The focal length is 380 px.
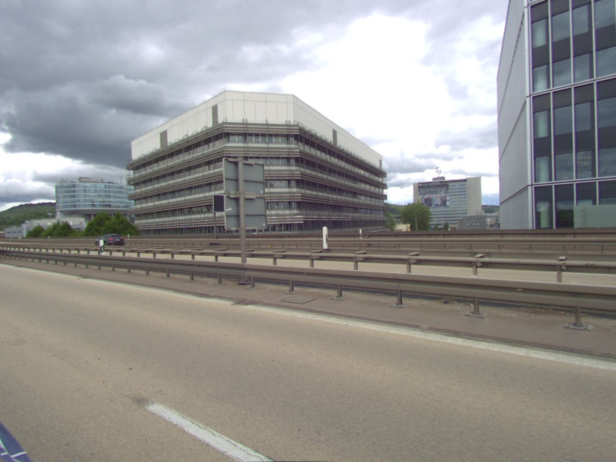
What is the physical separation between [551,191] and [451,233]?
21684mm

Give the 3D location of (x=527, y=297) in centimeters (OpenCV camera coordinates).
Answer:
(307, 91, 553)

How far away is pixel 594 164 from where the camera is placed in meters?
34.9

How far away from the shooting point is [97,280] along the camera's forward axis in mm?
13179

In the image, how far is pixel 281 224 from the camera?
73.3 meters

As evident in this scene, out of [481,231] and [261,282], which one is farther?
[481,231]

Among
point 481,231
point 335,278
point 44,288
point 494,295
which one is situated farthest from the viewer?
point 481,231

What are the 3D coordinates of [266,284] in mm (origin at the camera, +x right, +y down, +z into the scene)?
(-1074, 1342, 9905)

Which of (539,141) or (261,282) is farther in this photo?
(539,141)

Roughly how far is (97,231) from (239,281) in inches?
2858

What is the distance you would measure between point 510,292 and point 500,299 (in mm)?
1110

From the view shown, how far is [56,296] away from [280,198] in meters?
66.1

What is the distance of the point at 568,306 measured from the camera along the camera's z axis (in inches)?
238

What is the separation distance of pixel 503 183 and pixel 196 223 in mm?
58890

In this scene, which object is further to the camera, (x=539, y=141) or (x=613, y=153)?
(x=539, y=141)

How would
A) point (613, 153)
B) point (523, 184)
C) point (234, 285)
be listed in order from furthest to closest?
point (523, 184), point (613, 153), point (234, 285)

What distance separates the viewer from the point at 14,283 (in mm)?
12330

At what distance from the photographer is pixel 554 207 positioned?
120ft

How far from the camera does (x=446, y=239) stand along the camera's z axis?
2070cm

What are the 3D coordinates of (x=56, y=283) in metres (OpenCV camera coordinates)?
(-8.23, 1.68, 12.18)

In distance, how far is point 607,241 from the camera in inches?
653

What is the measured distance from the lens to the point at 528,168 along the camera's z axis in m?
39.6

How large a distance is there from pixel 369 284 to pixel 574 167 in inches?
1459
